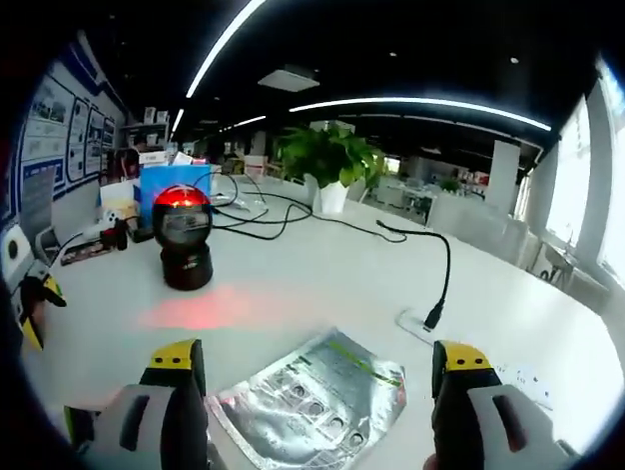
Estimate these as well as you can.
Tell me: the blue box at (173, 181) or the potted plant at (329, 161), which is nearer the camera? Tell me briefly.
The nearer one is the blue box.
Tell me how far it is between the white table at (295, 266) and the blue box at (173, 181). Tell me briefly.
Approximately 16.4 inches.
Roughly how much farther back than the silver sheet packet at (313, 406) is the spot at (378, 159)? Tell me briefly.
Estimated 19.7 inches.
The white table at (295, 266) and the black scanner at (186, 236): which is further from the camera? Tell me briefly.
The white table is more distant.
